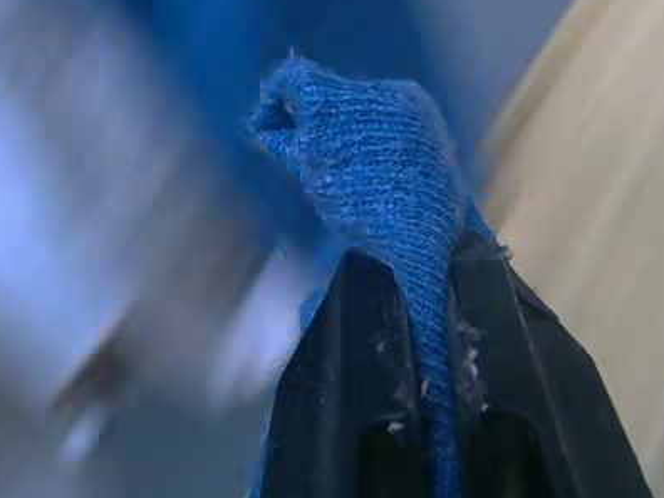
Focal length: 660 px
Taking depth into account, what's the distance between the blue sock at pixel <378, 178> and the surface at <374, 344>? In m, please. 0.022 meters
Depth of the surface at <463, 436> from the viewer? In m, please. 0.062 meters
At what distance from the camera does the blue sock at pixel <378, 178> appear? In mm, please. 80 millimeters
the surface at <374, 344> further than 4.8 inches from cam No
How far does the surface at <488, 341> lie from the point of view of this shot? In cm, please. 6.5 centimeters
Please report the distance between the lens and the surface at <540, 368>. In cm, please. 6.3 centimeters
